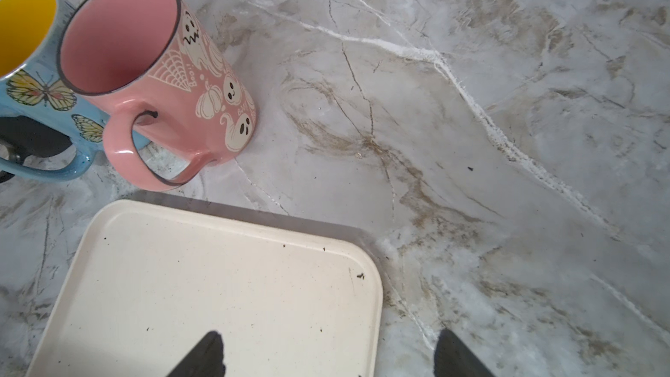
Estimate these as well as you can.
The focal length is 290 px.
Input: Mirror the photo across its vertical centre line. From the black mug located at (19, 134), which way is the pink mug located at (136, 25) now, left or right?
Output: Left.
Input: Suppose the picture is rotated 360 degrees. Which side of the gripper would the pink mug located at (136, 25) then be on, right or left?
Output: Left.
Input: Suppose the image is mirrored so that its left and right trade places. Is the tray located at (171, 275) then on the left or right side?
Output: Right.
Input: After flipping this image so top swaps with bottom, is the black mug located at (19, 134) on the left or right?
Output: Left.
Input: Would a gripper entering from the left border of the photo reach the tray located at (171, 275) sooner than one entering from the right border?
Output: Yes.
